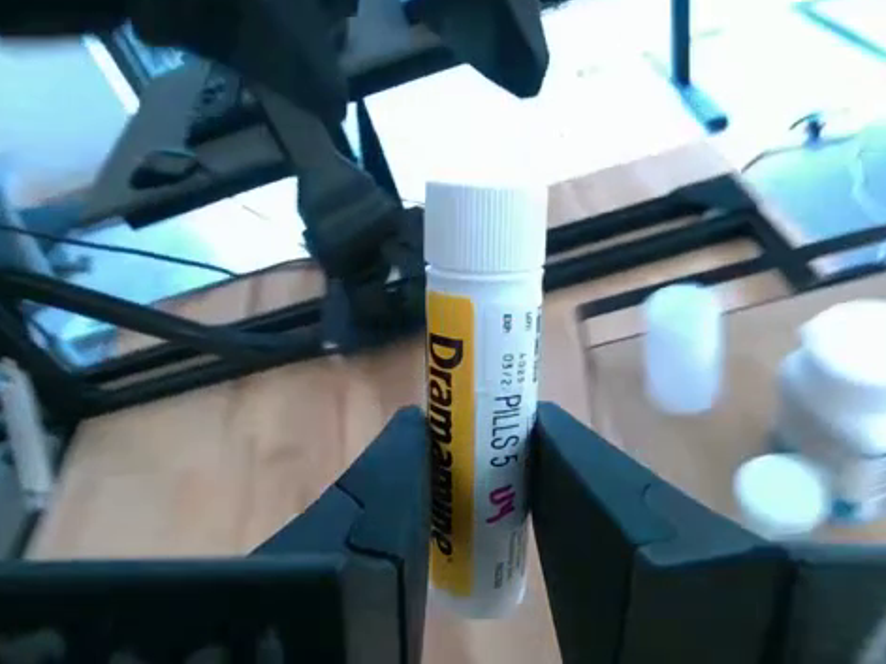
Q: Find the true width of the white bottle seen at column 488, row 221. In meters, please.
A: 0.017 m
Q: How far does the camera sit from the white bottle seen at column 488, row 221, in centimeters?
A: 8.5 cm
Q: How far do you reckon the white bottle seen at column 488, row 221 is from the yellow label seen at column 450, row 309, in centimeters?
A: 1.4 cm
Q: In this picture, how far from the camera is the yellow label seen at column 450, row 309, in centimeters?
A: 8.9 cm
